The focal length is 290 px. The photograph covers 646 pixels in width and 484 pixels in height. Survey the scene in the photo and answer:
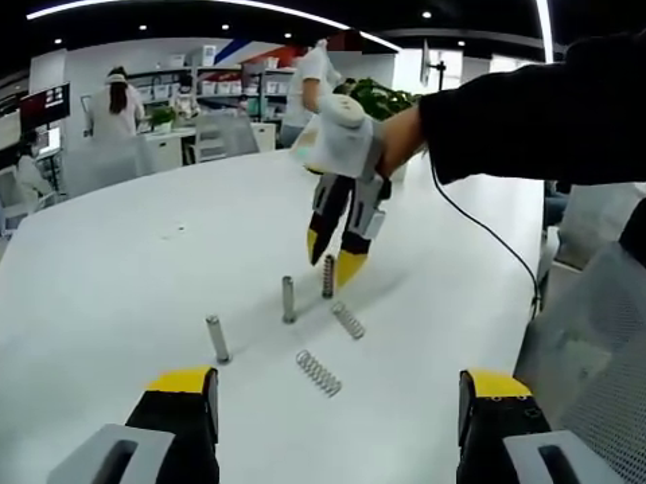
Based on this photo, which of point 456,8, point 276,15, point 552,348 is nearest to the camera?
point 552,348

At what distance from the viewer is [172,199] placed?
0.69 metres

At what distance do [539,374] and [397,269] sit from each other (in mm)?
263

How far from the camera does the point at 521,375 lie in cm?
24.6

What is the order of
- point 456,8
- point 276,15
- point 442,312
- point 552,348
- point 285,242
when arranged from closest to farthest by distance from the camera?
point 552,348
point 442,312
point 285,242
point 456,8
point 276,15

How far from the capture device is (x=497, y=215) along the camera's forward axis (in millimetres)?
691

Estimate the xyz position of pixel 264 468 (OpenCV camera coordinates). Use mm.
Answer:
(-49, 174, 165)

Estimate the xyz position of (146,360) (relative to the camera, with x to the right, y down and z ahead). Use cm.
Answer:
(-19.3, 12.6, 24.5)

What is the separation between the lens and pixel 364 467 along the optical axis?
0.17m

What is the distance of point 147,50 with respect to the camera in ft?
11.38

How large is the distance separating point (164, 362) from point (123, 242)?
0.34m

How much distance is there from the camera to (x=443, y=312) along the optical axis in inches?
13.36

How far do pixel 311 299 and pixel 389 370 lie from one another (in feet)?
0.46

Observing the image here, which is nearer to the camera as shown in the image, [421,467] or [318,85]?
[421,467]

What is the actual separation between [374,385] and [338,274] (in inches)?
5.17

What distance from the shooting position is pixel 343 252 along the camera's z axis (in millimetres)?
315

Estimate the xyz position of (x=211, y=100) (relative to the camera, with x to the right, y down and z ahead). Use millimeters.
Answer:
(-2078, -2583, 4496)

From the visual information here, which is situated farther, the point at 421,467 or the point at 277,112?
the point at 277,112

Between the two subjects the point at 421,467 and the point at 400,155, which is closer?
the point at 421,467

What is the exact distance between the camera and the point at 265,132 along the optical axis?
316.4cm

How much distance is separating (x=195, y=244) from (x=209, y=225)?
0.08 meters

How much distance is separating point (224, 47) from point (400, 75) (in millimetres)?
3602

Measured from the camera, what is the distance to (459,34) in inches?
133.52
